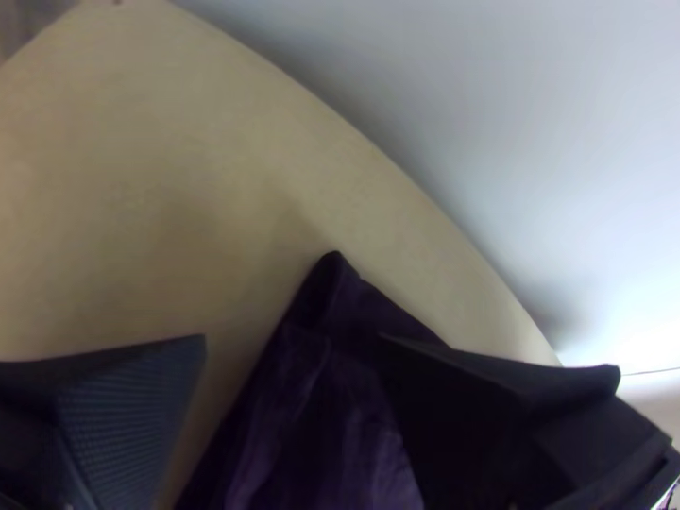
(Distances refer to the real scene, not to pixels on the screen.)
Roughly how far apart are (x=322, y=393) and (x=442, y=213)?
0.211m

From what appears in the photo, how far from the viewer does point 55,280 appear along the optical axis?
0.110m

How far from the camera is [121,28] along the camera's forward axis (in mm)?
147

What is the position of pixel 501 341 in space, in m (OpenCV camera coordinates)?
(0.197, 0.101, 0.350)

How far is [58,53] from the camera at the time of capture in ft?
0.387

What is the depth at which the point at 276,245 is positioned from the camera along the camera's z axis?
19.1cm

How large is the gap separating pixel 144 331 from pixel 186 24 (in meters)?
0.220

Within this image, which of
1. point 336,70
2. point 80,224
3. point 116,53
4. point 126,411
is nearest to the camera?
point 126,411

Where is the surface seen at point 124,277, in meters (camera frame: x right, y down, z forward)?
(-0.104, 0.011, 0.133)

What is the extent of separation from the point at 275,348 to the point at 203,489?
0.091 metres

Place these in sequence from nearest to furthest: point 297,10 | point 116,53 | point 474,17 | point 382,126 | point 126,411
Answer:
1. point 126,411
2. point 116,53
3. point 474,17
4. point 297,10
5. point 382,126

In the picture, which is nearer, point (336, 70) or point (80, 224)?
point (80, 224)

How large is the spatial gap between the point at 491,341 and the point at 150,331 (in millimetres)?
336

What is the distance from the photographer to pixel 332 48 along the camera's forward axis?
292 millimetres

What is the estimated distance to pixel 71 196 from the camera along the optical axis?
12.1 cm

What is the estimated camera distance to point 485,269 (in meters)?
0.350

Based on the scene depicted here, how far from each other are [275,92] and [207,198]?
4.11 inches

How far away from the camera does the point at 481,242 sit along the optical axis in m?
0.507

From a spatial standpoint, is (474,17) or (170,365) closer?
(170,365)

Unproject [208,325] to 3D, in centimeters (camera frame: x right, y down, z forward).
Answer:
(-6.7, 3.7, 15.6)

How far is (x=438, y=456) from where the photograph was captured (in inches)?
2.97

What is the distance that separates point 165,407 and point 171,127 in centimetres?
15.8
